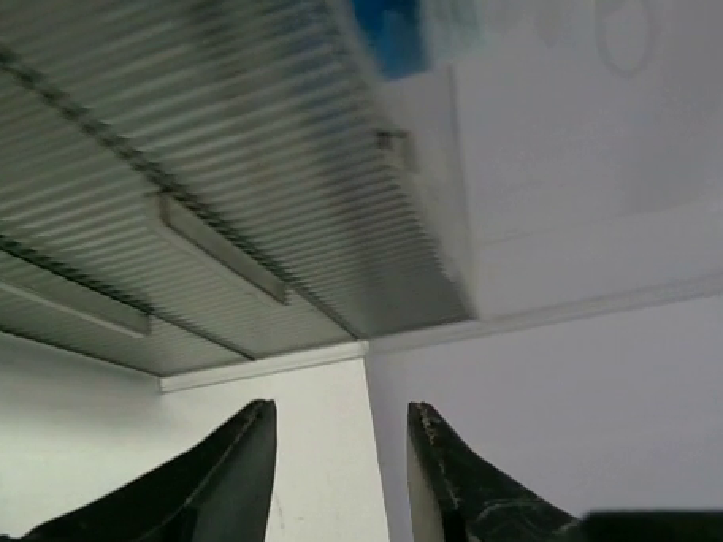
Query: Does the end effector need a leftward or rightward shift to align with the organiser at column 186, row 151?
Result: Left, judging by the image.
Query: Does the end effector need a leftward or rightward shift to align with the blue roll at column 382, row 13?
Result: Right, judging by the image.
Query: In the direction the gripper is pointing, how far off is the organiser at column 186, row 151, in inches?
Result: I'd say 1.2 inches.
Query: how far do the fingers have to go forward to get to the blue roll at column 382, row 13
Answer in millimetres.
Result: About 141 millimetres along the axis.
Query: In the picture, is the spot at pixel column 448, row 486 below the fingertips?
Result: Yes.
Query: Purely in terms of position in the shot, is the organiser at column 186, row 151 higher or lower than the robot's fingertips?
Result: The organiser at column 186, row 151 is higher in the shot.
